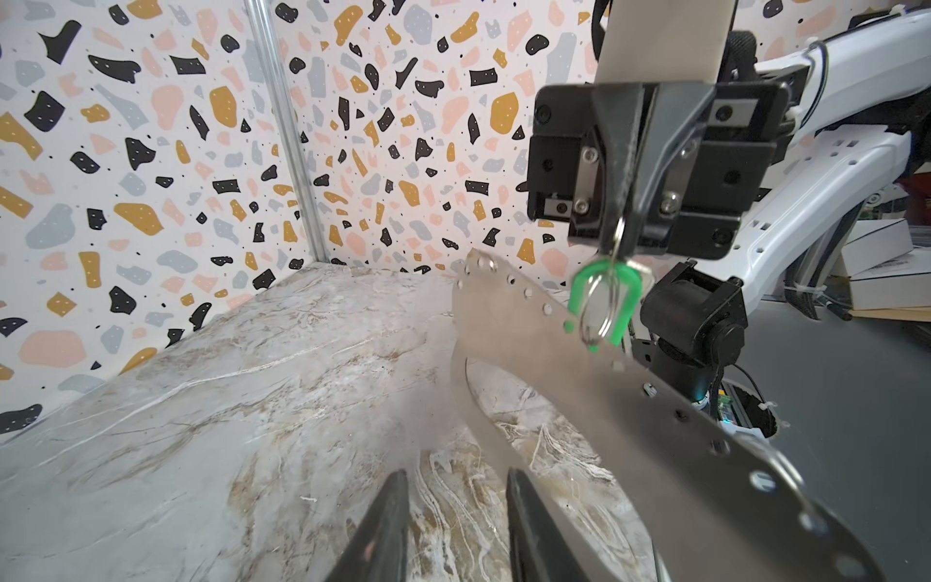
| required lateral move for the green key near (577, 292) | Right. |
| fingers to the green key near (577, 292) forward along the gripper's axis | 3.5cm. |
